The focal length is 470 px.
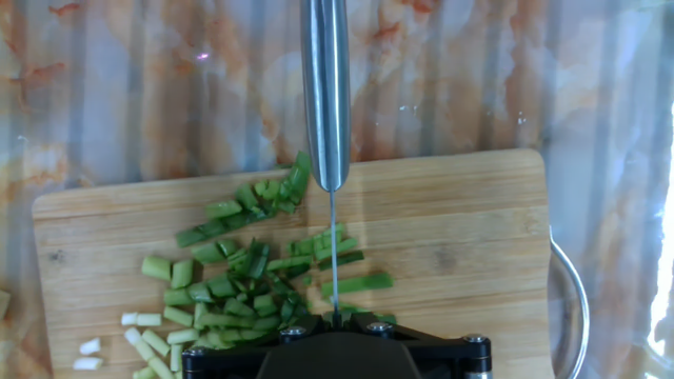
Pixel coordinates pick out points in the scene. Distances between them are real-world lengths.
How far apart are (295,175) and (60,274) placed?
0.168 meters

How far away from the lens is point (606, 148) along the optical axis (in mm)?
329

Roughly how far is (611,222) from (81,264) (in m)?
0.360

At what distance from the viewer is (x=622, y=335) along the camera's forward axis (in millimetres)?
336

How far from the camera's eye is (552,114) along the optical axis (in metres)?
0.327

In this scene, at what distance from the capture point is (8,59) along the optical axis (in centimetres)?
32.4

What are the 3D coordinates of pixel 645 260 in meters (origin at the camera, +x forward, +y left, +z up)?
(0.333, -0.212, -0.045)

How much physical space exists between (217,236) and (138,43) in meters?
0.142

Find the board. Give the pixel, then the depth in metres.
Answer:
[463,242], 0.315 metres

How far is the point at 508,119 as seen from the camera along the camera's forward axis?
32.8 cm

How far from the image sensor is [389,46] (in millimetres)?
325

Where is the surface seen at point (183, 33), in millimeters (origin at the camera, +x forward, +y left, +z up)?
(324, 107, 111)

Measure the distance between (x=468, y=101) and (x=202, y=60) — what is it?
0.602ft

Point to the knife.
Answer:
(326, 95)

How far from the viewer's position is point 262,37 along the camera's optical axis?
324mm

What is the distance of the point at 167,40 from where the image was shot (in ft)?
1.063

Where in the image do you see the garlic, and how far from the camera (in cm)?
(228, 290), 30.6 cm
